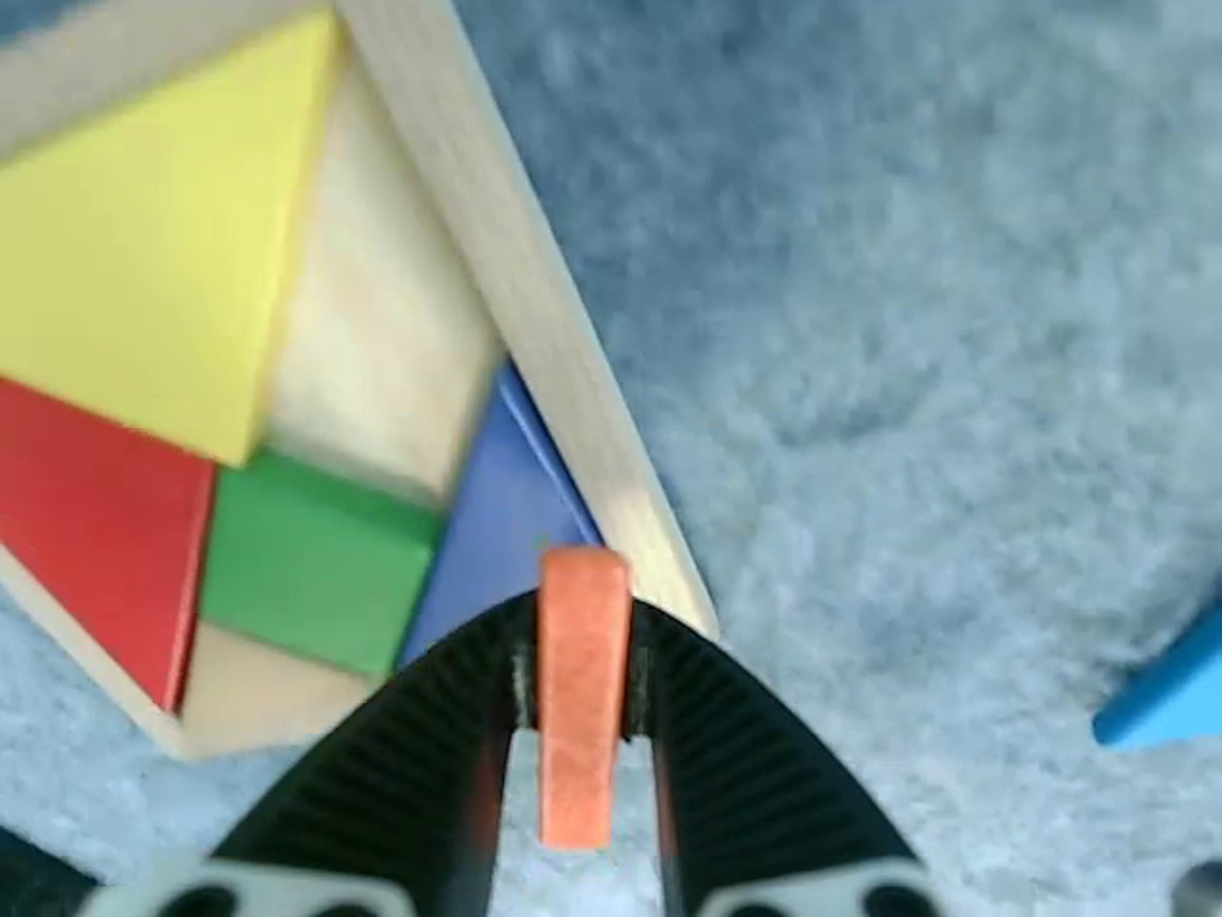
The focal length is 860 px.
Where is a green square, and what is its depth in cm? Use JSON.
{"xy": [316, 562], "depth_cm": 14.4}
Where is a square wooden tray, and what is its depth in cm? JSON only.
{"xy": [518, 287], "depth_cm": 11.5}
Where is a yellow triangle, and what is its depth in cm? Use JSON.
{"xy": [174, 230], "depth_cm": 11.5}
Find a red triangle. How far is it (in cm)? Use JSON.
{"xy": [96, 554], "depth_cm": 14.9}
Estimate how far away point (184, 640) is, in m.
0.158
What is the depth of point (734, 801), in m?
0.087
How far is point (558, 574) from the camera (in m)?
0.105
